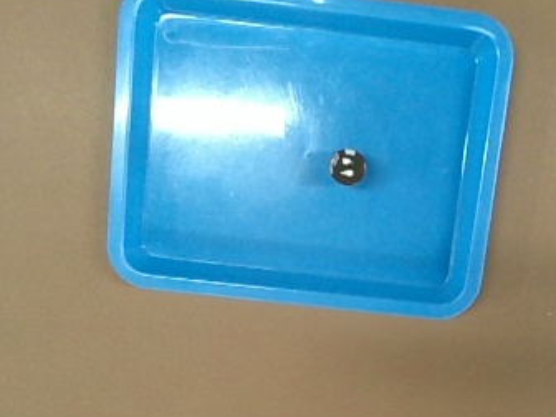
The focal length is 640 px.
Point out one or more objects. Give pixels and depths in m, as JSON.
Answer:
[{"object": "blue tray", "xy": [311, 239], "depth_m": 0.595}]

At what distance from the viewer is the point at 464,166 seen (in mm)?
578

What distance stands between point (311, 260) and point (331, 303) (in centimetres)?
4.7

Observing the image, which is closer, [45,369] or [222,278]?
[222,278]

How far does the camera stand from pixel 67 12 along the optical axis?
603 millimetres

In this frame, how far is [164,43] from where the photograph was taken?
59.6 cm

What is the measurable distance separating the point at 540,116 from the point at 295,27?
0.765ft

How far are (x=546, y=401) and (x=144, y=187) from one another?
17.01 inches

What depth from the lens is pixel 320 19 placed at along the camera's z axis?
56.7 centimetres

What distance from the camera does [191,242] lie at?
605 mm

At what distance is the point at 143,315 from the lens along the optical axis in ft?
2.009

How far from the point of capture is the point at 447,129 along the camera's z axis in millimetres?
579

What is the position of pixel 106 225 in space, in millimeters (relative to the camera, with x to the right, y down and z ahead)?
(-156, 18, 611)

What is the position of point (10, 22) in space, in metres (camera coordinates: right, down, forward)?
(-0.230, -0.159, 0.608)

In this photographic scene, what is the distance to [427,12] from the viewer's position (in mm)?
546

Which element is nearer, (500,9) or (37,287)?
(500,9)

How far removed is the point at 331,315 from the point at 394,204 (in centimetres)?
11.9
